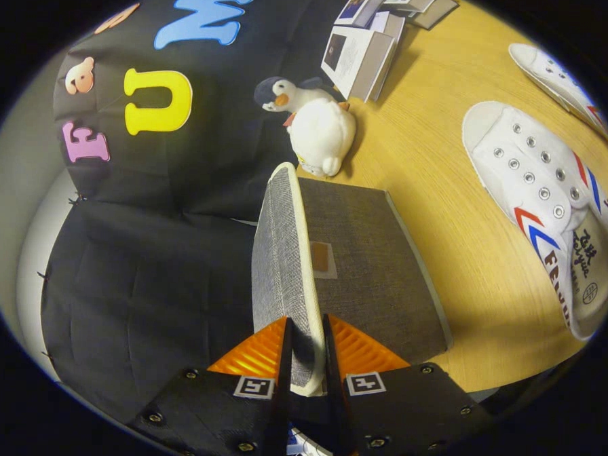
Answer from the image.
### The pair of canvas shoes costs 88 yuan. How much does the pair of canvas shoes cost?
The pair of canvas shoes costs 88 yuan.

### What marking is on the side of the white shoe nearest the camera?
It has red and blue V-shaped stripes on its side.

### I'd like the distance from the camera to pixel (357, 269). (Unit: cm)
21.0 cm.

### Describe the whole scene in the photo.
A gripper with orange fingers is holding the upright flap of a grey fabric-covered object on a wooden table. A toy penguin, a pair of white shoes and some box-like or book-like items are also on the table. Behind them is a black cloth with colourful letters on it.

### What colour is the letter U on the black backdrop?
Bright yellow

